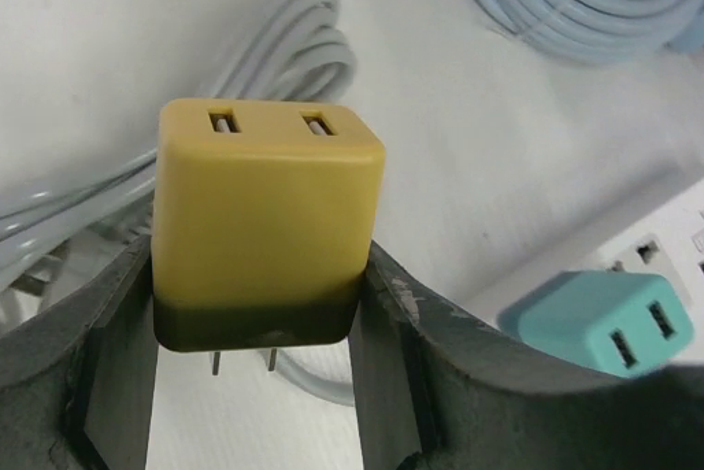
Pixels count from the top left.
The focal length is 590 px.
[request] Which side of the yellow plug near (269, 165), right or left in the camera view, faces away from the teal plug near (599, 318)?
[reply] left
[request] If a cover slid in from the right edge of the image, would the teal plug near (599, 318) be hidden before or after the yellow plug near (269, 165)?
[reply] before
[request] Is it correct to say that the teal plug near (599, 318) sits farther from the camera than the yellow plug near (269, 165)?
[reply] yes
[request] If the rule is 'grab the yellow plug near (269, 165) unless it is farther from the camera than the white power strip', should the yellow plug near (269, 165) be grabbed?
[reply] yes
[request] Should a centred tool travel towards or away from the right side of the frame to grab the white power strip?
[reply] towards
